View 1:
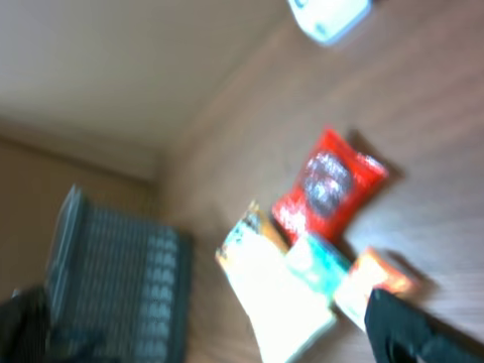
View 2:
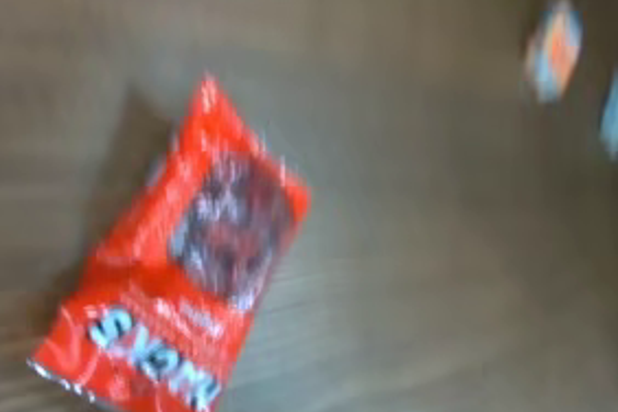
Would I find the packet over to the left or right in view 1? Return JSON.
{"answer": "right"}
